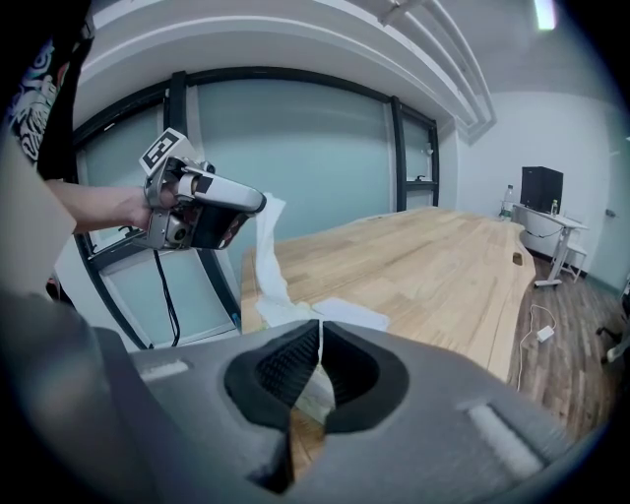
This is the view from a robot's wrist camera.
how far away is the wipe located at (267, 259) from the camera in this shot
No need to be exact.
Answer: 18 cm
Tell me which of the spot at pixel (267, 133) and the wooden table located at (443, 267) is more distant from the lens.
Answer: the spot at pixel (267, 133)
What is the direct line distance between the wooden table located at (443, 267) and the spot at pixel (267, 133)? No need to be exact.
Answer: 111 cm
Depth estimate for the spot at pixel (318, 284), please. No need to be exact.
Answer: 32 cm
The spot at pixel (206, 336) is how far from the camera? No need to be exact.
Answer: 94 cm
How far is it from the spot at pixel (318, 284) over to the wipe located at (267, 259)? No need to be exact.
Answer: 17 cm
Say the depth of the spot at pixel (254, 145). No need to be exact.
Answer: 78 cm
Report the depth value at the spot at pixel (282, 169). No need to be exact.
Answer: 90 cm
